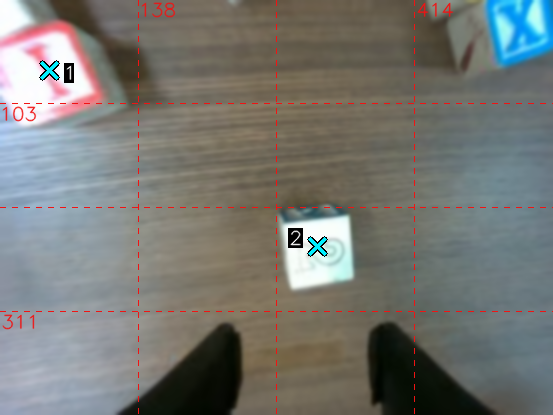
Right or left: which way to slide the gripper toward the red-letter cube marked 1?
Left.
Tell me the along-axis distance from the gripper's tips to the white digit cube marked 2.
71 millimetres.
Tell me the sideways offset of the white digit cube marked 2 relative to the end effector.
Right 4 millimetres.
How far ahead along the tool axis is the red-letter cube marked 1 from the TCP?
73 millimetres.
